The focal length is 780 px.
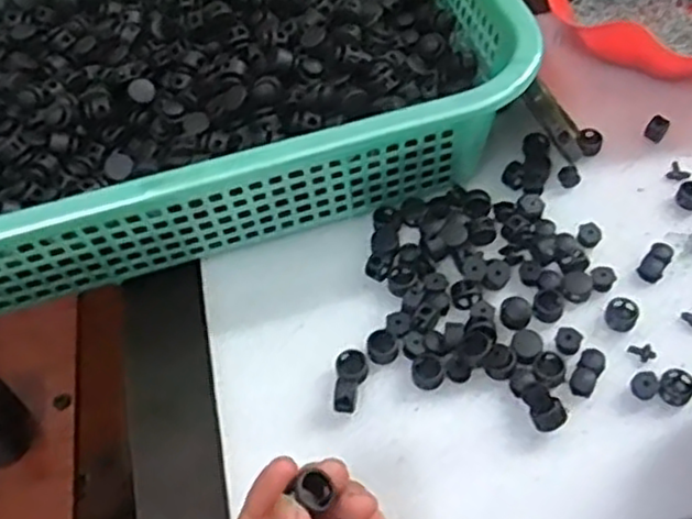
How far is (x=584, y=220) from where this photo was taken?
461 mm

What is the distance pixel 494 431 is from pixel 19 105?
0.345 metres

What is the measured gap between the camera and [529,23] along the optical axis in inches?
16.65

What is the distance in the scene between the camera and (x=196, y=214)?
0.430 metres

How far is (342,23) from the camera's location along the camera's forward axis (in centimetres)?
48.1

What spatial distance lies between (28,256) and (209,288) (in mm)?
96

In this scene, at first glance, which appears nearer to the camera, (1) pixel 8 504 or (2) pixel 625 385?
(2) pixel 625 385

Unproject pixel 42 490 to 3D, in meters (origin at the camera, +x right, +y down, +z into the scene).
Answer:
(-0.234, 0.178, 0.642)

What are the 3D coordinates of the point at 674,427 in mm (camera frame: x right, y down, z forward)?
(163, 83, 382)

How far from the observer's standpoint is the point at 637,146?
1.634 feet

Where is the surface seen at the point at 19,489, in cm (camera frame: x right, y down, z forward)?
(-24.9, 17.6, 63.8)

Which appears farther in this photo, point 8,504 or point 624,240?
point 8,504

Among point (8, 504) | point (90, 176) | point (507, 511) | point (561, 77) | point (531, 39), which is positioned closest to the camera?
point (507, 511)

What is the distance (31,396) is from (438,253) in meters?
0.409

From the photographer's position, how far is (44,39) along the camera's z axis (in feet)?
1.763

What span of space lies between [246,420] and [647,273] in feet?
0.774

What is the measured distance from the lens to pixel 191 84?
494mm

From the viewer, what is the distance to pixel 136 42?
1.736 feet

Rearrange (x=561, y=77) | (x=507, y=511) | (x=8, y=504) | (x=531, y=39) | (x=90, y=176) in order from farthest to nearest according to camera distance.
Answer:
(x=8, y=504), (x=561, y=77), (x=90, y=176), (x=531, y=39), (x=507, y=511)

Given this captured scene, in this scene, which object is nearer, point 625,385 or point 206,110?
point 625,385

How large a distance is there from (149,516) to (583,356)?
233 millimetres

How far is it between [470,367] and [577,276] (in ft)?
0.285

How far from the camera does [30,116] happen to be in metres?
0.497
